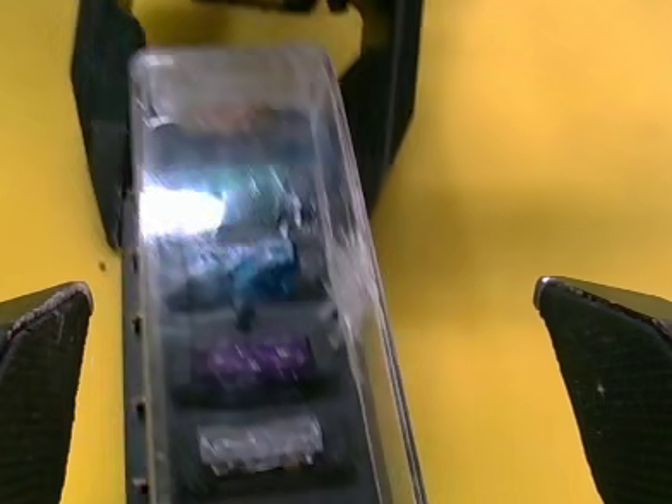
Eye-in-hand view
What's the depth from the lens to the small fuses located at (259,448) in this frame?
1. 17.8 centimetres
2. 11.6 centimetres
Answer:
2
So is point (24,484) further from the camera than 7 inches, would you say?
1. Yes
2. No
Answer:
2
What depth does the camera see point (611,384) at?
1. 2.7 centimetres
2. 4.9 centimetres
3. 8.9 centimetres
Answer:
3
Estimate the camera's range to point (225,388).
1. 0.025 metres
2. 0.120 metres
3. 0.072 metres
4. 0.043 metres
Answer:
2
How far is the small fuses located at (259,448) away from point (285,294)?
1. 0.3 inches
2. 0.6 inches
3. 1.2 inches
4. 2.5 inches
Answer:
3
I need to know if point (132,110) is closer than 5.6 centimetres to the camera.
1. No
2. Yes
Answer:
1
